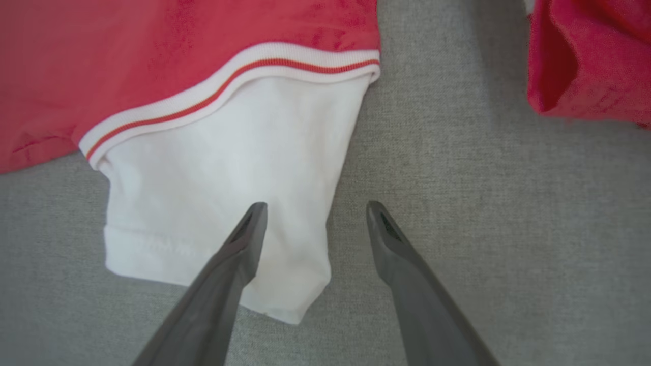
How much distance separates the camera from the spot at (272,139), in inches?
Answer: 4.2 inches
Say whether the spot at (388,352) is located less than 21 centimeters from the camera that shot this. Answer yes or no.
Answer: yes
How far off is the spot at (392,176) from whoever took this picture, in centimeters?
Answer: 11.4 centimeters
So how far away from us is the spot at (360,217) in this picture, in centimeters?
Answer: 11.6 centimeters
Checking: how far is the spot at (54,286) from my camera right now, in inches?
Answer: 5.7 inches
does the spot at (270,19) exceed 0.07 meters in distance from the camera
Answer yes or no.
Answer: yes
